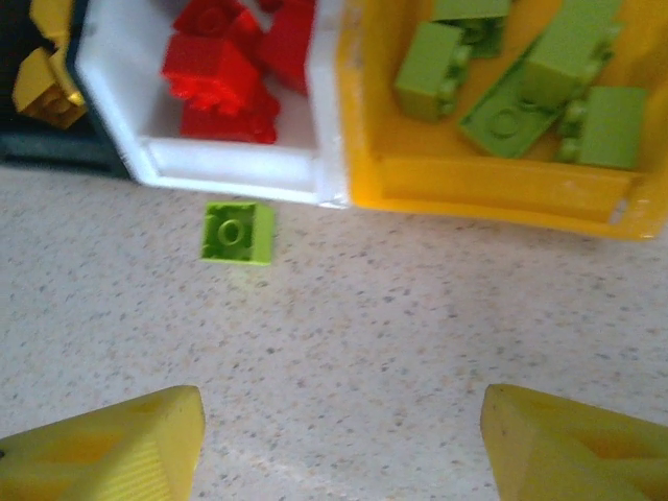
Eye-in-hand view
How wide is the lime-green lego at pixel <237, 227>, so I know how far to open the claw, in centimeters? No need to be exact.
4 cm
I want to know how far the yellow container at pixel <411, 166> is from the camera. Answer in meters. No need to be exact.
0.16 m
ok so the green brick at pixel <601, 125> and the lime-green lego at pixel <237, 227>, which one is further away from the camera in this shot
The lime-green lego
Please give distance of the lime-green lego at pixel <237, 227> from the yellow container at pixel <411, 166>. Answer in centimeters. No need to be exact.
10 cm
